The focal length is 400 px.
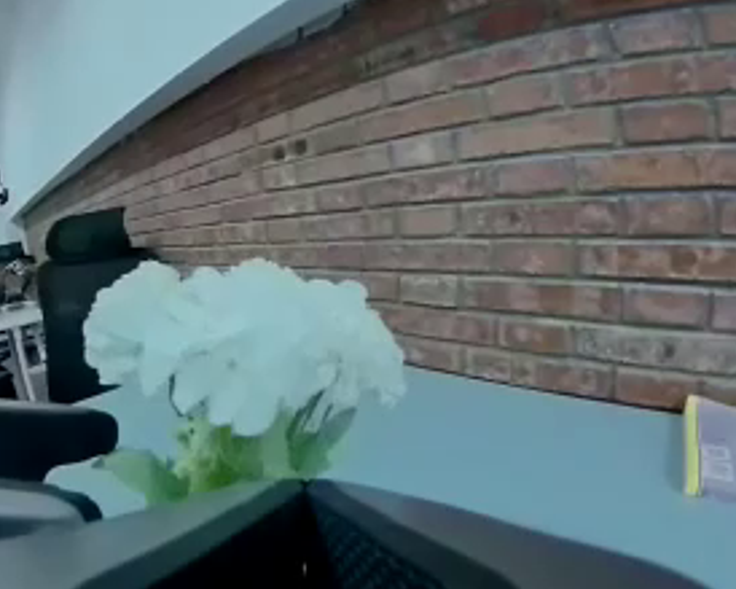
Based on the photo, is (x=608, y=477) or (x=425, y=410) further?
(x=425, y=410)

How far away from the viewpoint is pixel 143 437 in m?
0.534

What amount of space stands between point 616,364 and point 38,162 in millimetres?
2833

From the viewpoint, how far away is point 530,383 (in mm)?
630

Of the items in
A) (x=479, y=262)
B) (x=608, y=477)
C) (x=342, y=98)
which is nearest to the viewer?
(x=608, y=477)

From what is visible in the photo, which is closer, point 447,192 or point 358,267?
point 447,192

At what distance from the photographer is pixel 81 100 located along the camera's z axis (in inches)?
50.15

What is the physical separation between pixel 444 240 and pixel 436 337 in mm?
172

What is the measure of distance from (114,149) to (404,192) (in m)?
1.425

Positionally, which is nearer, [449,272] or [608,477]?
[608,477]

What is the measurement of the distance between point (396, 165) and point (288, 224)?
1.009 ft

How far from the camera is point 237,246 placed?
1.030 metres

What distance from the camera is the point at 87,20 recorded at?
1.145 m

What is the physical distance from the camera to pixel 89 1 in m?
1.110

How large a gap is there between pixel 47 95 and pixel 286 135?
186.4 cm

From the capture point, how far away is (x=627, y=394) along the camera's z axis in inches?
21.27

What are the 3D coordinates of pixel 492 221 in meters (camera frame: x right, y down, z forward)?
(0.194, -0.111, 0.618)

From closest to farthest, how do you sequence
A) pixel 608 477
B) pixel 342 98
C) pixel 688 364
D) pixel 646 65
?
pixel 608 477 < pixel 646 65 < pixel 688 364 < pixel 342 98

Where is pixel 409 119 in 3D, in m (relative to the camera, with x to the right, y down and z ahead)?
(0.075, -0.297, 0.661)

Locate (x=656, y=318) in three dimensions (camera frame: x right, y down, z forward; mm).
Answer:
(392, 34, 501)

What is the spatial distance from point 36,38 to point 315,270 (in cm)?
251.6

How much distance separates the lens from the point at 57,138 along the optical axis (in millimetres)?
1561

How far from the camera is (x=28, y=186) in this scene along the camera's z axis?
7.276ft
